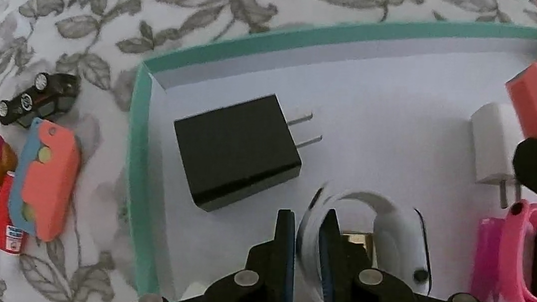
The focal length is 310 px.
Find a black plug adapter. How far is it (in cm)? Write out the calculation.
Pixel: (236, 154)
Edges: (184, 168), (292, 137)
Size in the image = sqrt((292 - 184)^2 + (168 - 137)^2) = 112 px
Real size ≈ 5.0 cm
Distance from the camera = focal length * real size / size in the image = 310 * 5.0 / 112 = 13.8 cm
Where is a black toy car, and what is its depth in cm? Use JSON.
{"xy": [39, 99], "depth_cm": 14.4}
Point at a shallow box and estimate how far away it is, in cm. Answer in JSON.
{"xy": [139, 157], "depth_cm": 13.8}
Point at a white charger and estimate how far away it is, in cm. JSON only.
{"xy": [494, 147], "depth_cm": 14.4}
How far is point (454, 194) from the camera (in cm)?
15.8
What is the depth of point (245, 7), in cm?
19.8
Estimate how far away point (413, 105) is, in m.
0.174
